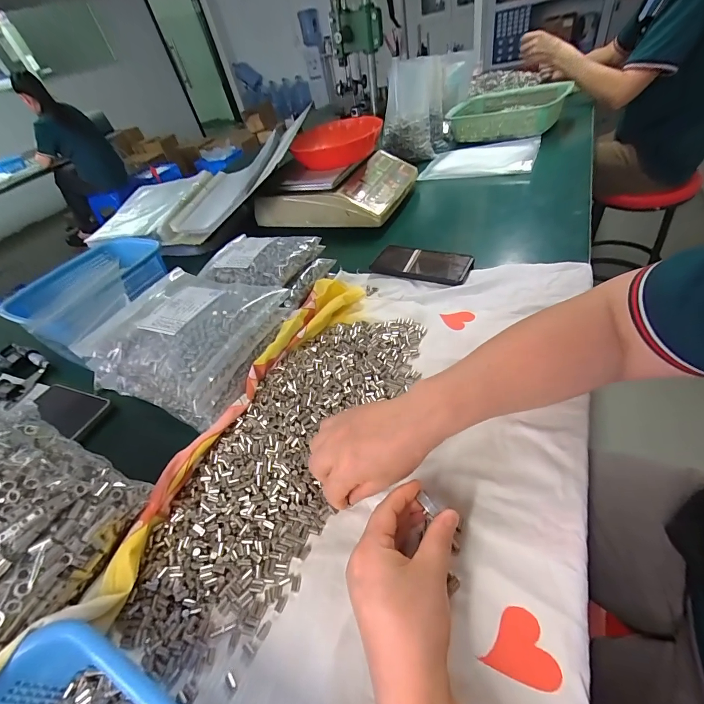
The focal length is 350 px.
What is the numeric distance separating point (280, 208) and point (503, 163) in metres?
0.526

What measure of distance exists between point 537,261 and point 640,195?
0.938m

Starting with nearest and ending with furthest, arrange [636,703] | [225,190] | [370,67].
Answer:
[636,703] < [225,190] < [370,67]

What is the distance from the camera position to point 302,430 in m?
0.383

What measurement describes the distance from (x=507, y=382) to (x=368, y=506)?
17.1 centimetres

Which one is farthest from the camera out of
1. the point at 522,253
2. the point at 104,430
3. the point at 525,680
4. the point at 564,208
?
the point at 564,208

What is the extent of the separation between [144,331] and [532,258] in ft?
1.865

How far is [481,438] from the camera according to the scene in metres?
0.355

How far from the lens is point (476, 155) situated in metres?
0.881

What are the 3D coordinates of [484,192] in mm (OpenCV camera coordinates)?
(305, -365, 796)

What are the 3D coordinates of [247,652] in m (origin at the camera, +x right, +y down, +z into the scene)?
(-0.081, 0.233, 0.269)

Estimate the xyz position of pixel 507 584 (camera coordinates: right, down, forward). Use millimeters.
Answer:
(119, 178, 265)

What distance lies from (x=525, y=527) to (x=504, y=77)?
4.947 ft

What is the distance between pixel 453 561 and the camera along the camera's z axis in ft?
0.925

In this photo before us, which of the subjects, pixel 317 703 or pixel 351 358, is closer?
pixel 317 703

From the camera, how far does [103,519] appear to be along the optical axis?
0.935 ft

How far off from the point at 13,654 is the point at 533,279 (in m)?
0.651

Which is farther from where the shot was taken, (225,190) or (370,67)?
(370,67)

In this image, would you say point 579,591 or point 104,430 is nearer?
point 579,591

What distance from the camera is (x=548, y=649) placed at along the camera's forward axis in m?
0.236

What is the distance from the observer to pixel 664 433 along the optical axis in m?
0.445

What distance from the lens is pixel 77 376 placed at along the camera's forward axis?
60.4cm

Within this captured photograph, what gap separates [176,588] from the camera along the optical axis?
30.1 cm
